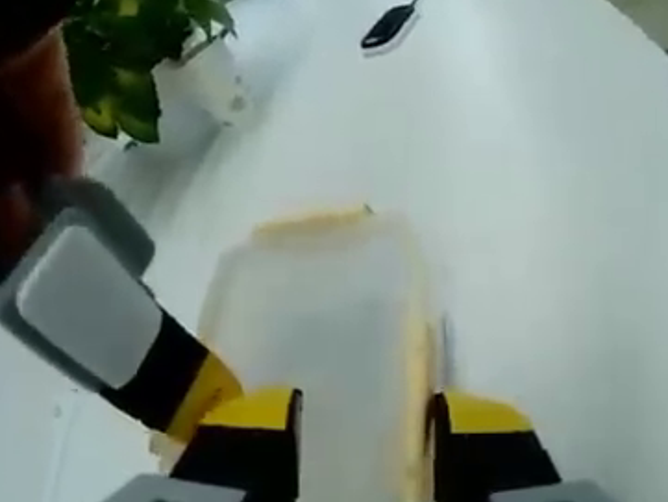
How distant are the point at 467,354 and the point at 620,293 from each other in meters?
0.086

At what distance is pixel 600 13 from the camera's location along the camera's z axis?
28.9 centimetres

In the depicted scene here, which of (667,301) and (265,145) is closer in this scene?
(667,301)

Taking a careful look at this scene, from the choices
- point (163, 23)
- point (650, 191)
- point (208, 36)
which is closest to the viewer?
point (650, 191)

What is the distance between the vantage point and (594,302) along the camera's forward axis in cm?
16.3

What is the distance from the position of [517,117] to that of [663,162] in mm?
118

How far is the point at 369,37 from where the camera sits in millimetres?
430

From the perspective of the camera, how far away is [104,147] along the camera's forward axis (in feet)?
2.139

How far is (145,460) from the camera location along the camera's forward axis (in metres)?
0.228

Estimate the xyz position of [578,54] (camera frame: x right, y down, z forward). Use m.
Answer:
(0.220, -0.174, 0.268)

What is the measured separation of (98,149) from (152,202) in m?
0.331

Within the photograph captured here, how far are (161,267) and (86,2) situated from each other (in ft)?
0.963

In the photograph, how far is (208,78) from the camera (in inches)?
15.33

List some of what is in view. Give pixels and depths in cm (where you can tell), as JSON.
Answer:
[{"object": "round white table", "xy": [598, 197], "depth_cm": 19.2}, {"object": "yellow latch", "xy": [309, 226]}, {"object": "green potted plant", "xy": [152, 12], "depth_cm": 31.0}, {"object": "food container", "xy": [328, 382]}]

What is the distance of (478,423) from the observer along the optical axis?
0.085m

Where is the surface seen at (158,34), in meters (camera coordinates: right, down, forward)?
(-0.196, -0.226, 0.342)

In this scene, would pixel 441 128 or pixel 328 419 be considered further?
pixel 441 128

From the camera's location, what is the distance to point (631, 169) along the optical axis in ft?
0.617
